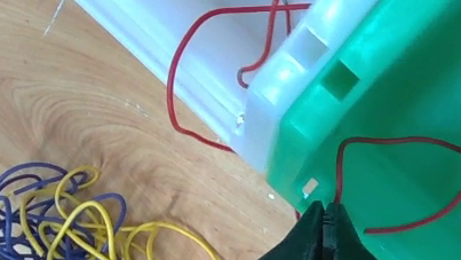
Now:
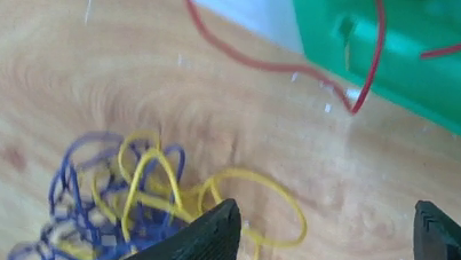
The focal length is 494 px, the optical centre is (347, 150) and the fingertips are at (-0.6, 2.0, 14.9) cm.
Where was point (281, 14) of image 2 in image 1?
[255, 159]
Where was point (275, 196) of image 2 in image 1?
[202, 253]
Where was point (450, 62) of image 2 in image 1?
[389, 241]
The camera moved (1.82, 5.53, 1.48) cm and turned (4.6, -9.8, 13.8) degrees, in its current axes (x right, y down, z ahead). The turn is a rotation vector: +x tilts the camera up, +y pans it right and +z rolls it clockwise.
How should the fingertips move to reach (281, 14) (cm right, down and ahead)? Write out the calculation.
Same point in image 1: (255, 159)
Lens distortion: small
Without the rotation = (255, 159) rotated by (-4.6, 9.8, -13.8) degrees = (349, 210)
Shift in y = 210 - 14 = 196 px
Pixels from centre = 210 - 150 = 60 px
Depth = (focal length · move down - pixels from centre · move ahead) / shift = (494 · 5.53 - 60 · 1.48) / 196 = (2731.82 - 88.8) / 196 = 2643.02 / 196 = 13.5 cm
Right of the camera = (x - centre x) · depth / focal length = (281 - 347) · 13.5 / 494 = -1.8 cm
Down from the camera = (y - centre y) · depth / focal length = (14 - 150) · 13.5 / 494 = -3.7 cm
From the fingertips = (right, down, depth) - fingertips = (-1.8, -3.7, 13.5) - (-0.6, 2.0, 14.9) = (-1.2, -5.7, -1.4) cm
Is that point where the fingertips would close? no
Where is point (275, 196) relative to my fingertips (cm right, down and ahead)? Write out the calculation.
Same point in image 1: (202, 253)
Lens distortion: small
Without the rotation = (202, 253) rotated by (-4.6, 9.8, -13.8) degrees = (320, 313)
Shift in y = 313 - 196 = 117 px
Pixels from centre = 313 - 150 = 163 px
Depth = (focal length · move down - pixels from centre · move ahead) / shift = (494 · 5.53 - 163 · 1.48) / 117 = (2731.82 - 241.24) / 117 = 2490.58 / 117 = 21.3 cm
Right of the camera = (x - centre x) · depth / focal length = (275 - 347) · 21.3 / 494 = -3.1 cm
Down from the camera = (y - centre y) · depth / focal length = (196 - 150) · 21.3 / 494 = 2.0 cm
From the fingertips = (right, down, depth) - fingertips = (-3.1, 2.0, 21.3) - (-0.6, 2.0, 14.9) = (-2.5, 0.0, 6.4) cm
Is that point where the fingertips would close? no
